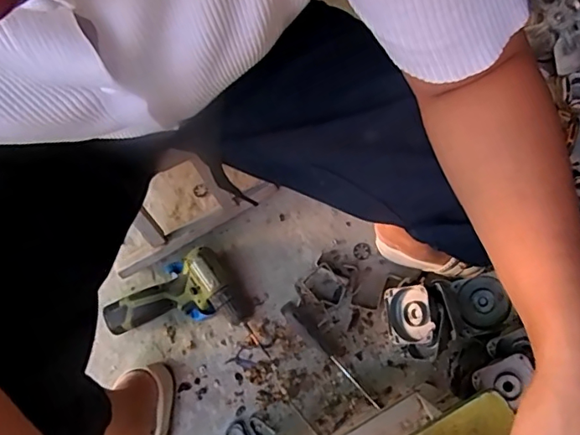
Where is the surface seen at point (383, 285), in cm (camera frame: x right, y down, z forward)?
(15.8, 11.2, 82.9)

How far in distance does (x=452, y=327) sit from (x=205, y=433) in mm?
422

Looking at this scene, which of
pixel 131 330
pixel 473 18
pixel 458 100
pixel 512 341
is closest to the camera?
pixel 473 18

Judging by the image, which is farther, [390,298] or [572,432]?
[390,298]

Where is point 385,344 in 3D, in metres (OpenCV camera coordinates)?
(0.160, 0.206, 0.820)

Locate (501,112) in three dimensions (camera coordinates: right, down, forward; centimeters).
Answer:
(12.9, -6.4, 29.4)

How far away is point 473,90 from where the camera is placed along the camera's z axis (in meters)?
0.310

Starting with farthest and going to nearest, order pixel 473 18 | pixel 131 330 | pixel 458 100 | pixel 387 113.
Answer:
pixel 131 330 > pixel 387 113 > pixel 458 100 > pixel 473 18

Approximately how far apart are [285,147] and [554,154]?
252 millimetres

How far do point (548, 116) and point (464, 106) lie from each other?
0.052 m

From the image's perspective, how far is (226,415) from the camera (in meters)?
0.826

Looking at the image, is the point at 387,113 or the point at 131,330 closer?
the point at 387,113

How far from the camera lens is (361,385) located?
805 millimetres

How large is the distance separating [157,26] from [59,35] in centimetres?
4.4

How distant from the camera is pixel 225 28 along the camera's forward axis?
27.9 cm

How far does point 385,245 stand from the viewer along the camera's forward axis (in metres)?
0.811

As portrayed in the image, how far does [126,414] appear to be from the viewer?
28.87 inches

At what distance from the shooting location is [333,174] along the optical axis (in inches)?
18.33

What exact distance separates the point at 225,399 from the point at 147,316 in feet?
0.589

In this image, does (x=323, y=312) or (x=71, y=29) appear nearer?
(x=71, y=29)

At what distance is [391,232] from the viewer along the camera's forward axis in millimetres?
756

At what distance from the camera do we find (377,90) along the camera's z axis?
402 mm

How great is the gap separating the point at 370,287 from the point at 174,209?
0.360 metres
